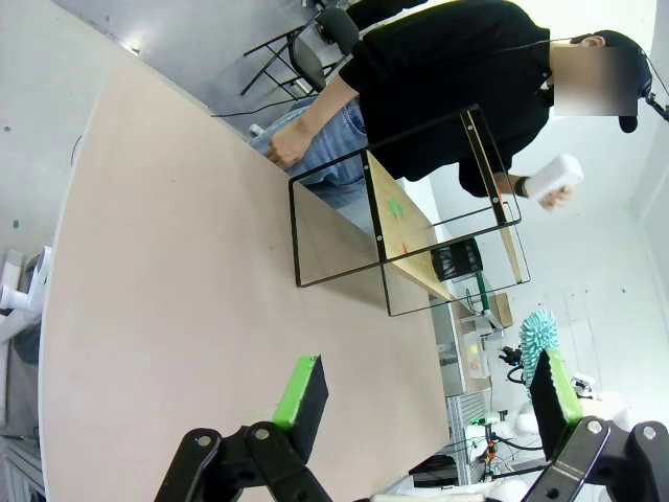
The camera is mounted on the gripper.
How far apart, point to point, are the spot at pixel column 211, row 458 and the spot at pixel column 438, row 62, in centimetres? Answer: 94.4 cm.
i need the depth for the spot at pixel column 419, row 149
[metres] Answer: 0.977 m.
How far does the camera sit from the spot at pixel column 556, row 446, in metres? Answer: 0.087 m.
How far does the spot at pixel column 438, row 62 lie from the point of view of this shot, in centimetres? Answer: 80.8 cm.
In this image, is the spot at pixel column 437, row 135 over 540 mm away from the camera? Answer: Yes.
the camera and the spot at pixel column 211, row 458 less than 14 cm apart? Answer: Yes.
